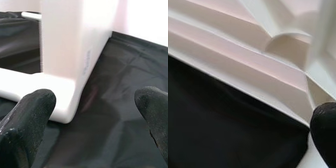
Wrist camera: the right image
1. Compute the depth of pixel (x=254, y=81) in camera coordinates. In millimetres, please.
About 246 mm.
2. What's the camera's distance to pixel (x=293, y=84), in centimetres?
About 22.9 cm.
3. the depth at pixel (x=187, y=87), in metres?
About 0.256 m.
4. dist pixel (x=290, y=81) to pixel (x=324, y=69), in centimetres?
About 4.3 cm.
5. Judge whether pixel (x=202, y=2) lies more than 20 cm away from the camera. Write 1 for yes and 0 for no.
1
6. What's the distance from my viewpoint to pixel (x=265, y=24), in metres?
About 0.179 m.
